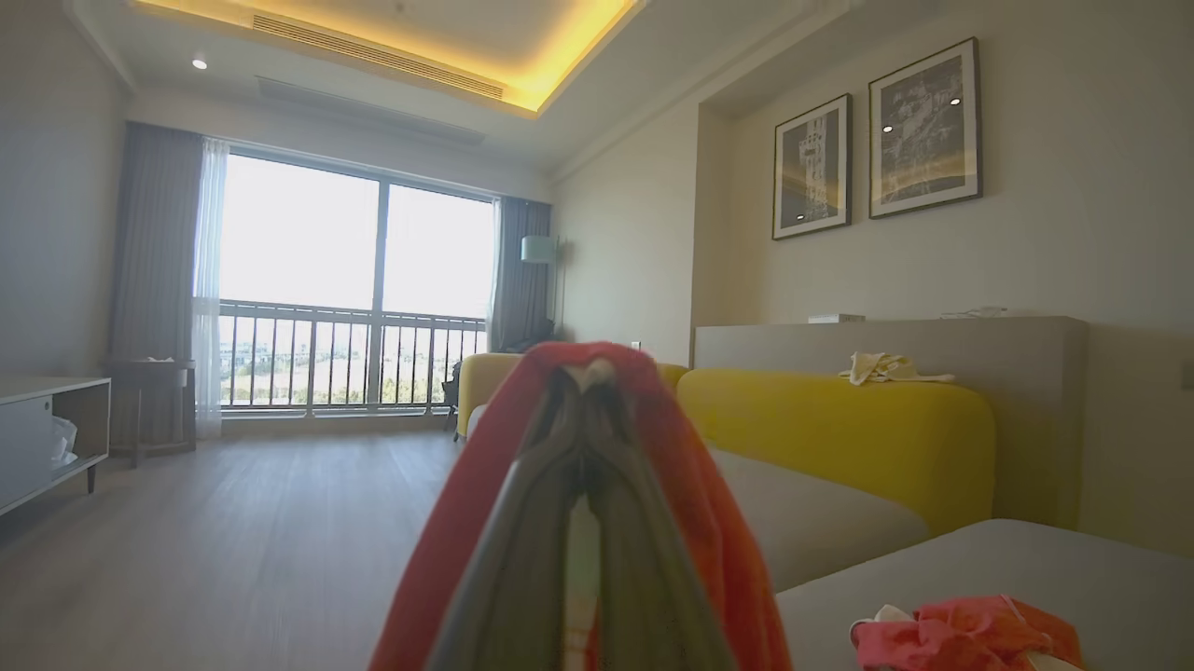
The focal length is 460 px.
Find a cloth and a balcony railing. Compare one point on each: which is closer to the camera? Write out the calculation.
Cloth: at (881, 366), depth ≈ 139.1 cm
Balcony railing: at (312, 360), depth ≈ 315.2 cm
Comparison: 139.1 < 315.2
Answer: cloth
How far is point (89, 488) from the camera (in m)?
1.855
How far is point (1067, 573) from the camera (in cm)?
74.8
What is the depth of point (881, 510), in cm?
112.5
